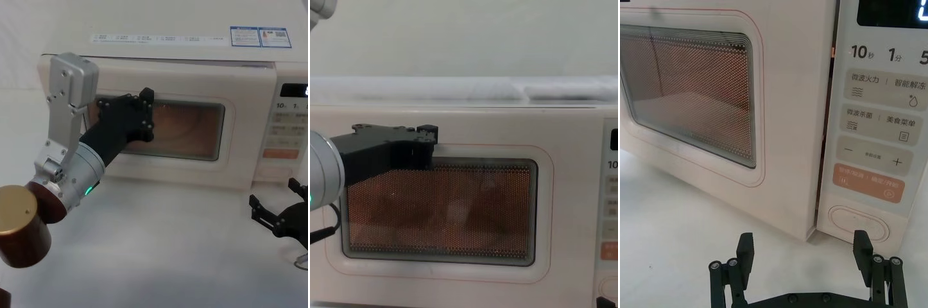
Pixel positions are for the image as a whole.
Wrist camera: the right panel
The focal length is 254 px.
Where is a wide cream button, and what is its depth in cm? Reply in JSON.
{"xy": [854, 221], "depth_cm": 24.0}
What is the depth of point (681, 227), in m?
0.285
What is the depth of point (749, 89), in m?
0.228
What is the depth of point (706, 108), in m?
0.273
